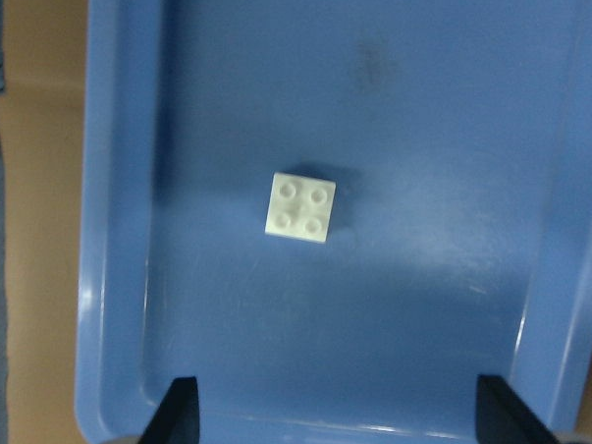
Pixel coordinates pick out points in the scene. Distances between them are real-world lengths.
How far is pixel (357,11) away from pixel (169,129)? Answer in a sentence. The segment joining pixel (357,11) and pixel (169,129) has a length of 12.0 centimetres.
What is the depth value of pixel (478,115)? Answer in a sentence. The range from the camera to pixel (478,115) is 24.8 centimetres.
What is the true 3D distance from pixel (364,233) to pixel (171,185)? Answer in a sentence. The Euclidean distance from pixel (364,233) to pixel (171,185) measures 11.3 centimetres.
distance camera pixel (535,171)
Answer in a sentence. From the look of it, pixel (535,171) is 25.2 centimetres from the camera.
